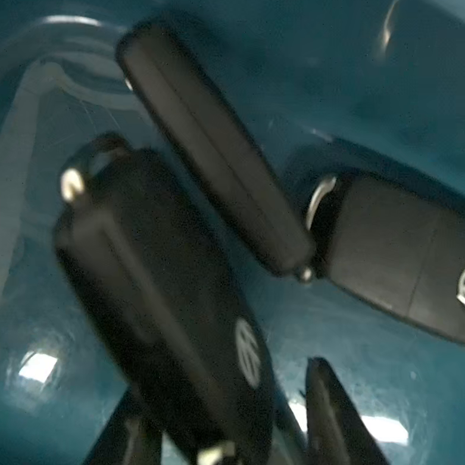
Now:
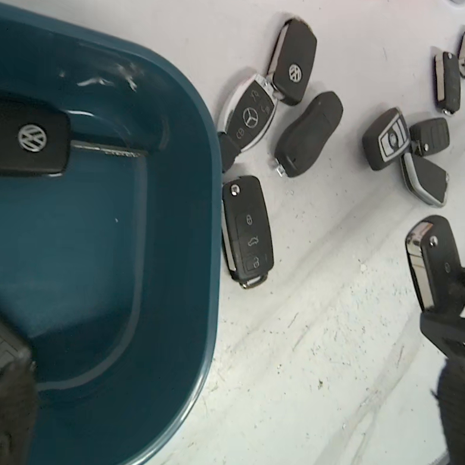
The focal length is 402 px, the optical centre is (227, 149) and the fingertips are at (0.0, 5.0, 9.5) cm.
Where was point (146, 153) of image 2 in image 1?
out of view
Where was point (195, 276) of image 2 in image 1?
out of view
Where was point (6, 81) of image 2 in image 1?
[459, 172]
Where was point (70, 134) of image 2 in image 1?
out of view
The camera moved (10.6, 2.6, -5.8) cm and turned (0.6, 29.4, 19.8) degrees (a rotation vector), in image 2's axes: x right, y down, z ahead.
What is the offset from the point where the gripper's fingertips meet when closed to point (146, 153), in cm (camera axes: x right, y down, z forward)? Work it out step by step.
Same point in image 1: out of view, so can't triangulate
Depth ≈ 23.0 cm
Right of the camera = (x - centre x) * depth / focal length = (146 - 227) * 23.0 / 402 = -4.6 cm
Down from the camera = (y - centre y) * depth / focal length = (153 - 149) * 23.0 / 402 = 0.2 cm
Offset = (right, down, depth) - fingertips = (-4.6, 0.2, 23.0) - (0.0, 5.0, 9.5) = (-4.6, -4.8, 13.5) cm
Would closing now pinch that exact spot? no
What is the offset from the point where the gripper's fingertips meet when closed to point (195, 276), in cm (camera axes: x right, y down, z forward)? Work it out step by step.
Same point in image 1: out of view, so can't triangulate
Depth ≈ 19.3 cm
Right of the camera ≈ -1.5 cm
Down from the camera ≈ 5.7 cm
Offset = (right, down, depth) - fingertips = (-1.5, 5.7, 19.3) - (0.0, 5.0, 9.5) = (-1.5, 0.7, 9.8) cm
Would closing now pinch that exact spot? no
